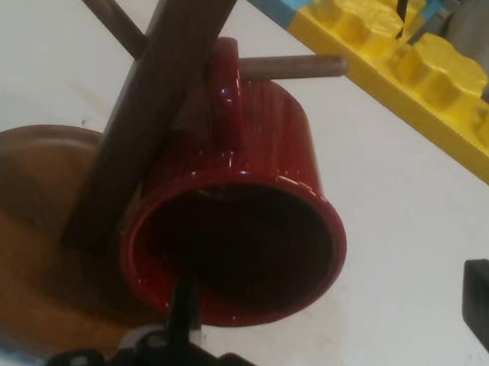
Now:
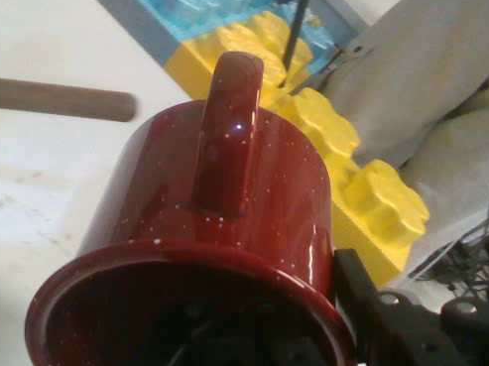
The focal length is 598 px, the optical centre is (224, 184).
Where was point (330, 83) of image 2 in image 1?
[451, 26]
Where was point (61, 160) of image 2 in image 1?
hidden
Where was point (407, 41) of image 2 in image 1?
out of view
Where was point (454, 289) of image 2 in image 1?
out of view
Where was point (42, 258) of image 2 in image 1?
hidden
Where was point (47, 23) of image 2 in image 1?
hidden
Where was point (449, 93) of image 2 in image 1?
out of view
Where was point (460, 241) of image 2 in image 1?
out of view
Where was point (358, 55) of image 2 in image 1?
out of view
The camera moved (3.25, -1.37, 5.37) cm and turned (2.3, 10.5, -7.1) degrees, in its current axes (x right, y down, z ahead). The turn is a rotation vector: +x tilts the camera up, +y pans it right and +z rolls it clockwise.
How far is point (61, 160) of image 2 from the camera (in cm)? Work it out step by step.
In image 1: hidden, so can't triangulate
Depth: about 40.1 cm
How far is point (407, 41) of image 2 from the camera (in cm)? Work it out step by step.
In image 1: out of view, so can't triangulate
Depth: about 96.0 cm
